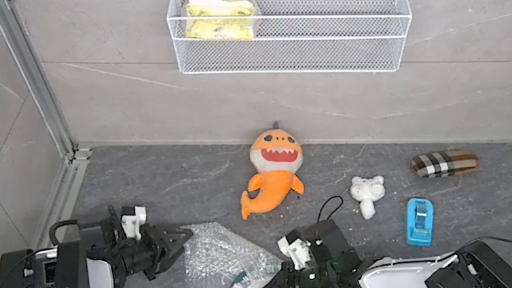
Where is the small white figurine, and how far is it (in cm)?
(367, 191), 109.3 cm
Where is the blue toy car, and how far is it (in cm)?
(422, 219), 103.4 cm
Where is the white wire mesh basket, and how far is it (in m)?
(215, 28), 0.882 m
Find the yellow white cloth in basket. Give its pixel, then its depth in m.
(213, 15), 0.888 m
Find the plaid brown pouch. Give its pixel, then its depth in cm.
(443, 163), 114.3 cm
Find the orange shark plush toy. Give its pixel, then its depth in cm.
(276, 153), 110.1 cm
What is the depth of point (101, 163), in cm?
120.0
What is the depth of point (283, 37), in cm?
89.4
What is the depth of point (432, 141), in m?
1.246
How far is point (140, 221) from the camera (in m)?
0.967
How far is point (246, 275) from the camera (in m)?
0.959
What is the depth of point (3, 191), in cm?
98.3
